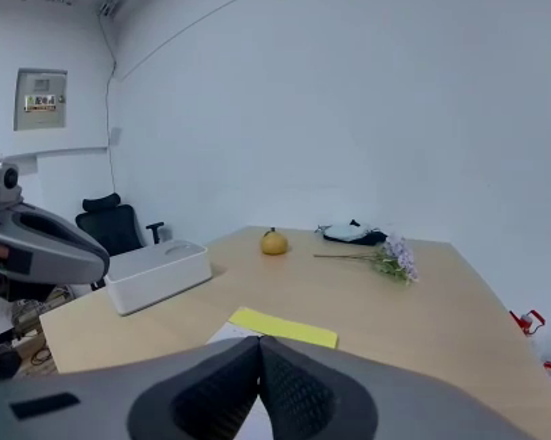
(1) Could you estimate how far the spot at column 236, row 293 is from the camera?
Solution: 0.466 m.
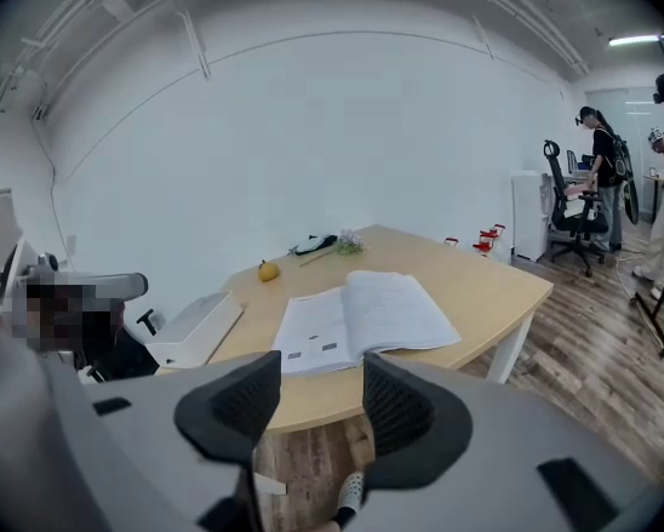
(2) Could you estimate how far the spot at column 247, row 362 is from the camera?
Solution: 0.077 m.
